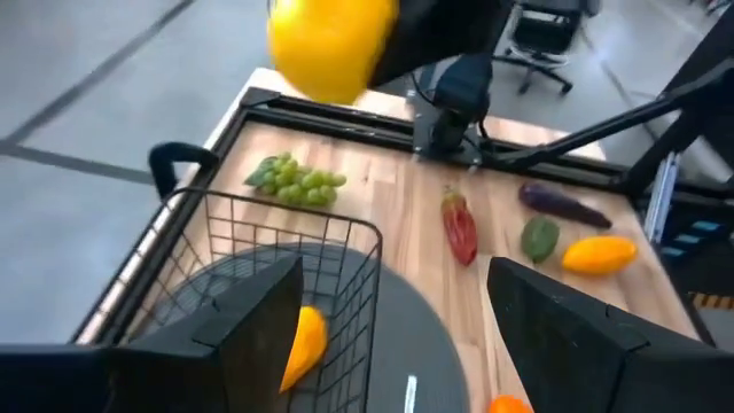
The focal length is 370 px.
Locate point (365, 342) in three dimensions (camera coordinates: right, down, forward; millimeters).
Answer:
(-5, 154, 431)

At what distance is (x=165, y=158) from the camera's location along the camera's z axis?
0.537 m

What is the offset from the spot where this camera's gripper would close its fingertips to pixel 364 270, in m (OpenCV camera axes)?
(-0.017, 0.061, 0.385)

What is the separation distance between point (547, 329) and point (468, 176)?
614 mm

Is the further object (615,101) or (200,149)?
(615,101)

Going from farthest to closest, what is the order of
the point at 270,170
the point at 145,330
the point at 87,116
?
the point at 87,116, the point at 270,170, the point at 145,330

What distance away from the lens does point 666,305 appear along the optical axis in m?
0.539

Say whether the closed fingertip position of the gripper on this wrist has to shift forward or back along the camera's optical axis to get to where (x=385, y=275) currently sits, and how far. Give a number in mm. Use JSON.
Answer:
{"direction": "forward", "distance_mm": 388}

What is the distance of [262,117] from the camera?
66.9 cm

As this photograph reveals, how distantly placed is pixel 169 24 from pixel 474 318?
2957 mm

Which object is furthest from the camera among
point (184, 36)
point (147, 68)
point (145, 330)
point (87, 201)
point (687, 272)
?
point (184, 36)

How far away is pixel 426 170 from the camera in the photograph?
0.662 m

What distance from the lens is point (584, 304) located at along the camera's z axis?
76 millimetres

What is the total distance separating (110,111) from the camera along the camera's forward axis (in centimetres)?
188.6

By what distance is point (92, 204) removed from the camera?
150.6 centimetres

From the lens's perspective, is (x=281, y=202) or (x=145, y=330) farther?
(x=281, y=202)

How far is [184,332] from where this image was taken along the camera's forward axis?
0.062 metres

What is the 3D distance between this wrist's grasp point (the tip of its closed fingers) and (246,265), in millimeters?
401

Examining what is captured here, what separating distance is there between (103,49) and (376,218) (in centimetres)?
252.7

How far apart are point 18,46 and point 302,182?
2.632 metres

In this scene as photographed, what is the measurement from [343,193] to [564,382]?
525 millimetres

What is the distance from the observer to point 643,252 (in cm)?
60.7

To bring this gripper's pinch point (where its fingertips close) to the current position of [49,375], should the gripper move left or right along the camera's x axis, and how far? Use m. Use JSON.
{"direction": "left", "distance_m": 0.039}

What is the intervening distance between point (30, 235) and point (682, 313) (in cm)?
191.6

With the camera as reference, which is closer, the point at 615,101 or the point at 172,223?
the point at 172,223

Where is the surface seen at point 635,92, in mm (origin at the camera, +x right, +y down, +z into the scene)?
(1965, -865, 2710)

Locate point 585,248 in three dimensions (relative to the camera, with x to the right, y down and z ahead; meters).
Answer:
(0.308, 0.055, 0.526)
